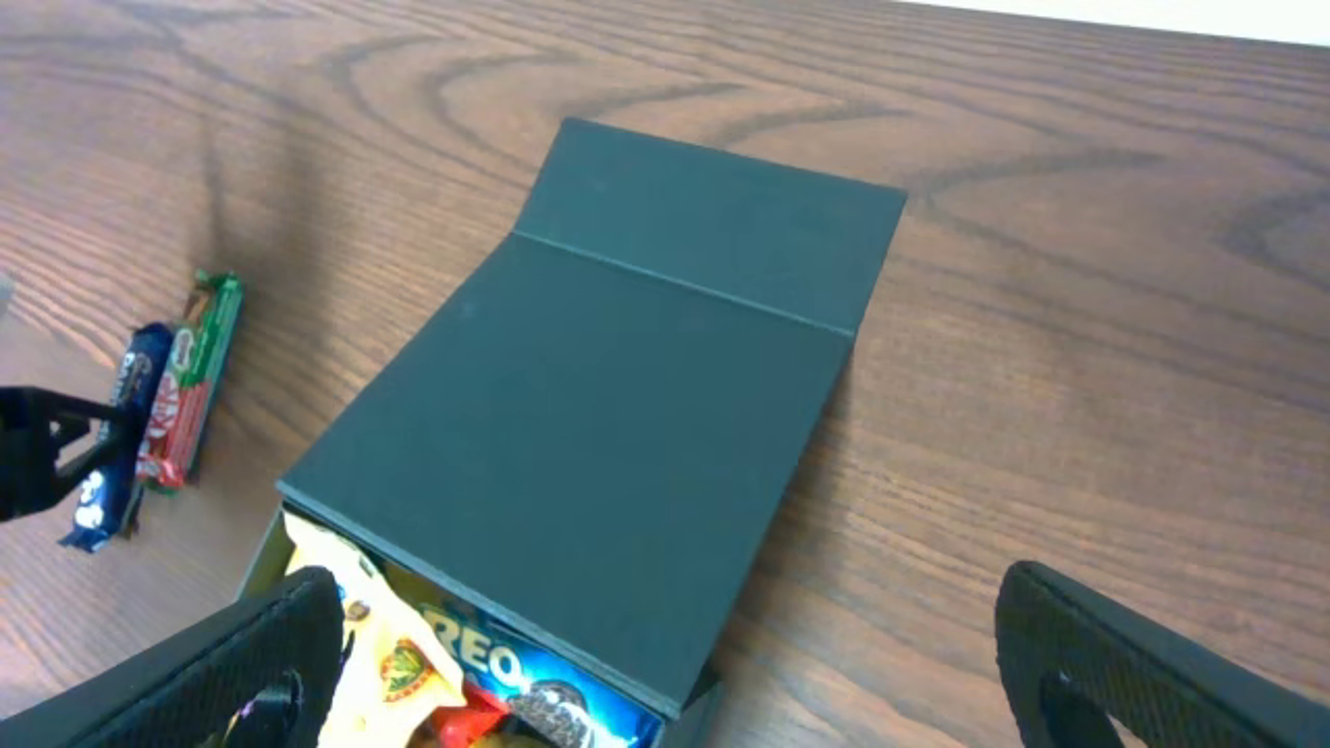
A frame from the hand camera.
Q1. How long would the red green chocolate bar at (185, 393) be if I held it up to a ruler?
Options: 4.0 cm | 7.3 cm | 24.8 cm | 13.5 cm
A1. 13.5 cm

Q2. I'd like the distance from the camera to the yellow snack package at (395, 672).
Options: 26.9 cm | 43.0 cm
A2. 26.9 cm

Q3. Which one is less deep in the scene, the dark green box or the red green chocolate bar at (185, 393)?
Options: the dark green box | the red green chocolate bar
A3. the dark green box

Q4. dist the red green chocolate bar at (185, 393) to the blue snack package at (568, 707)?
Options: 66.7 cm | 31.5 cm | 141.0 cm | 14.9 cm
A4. 31.5 cm

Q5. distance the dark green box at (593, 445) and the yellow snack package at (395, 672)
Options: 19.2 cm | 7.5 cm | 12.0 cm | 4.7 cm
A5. 12.0 cm

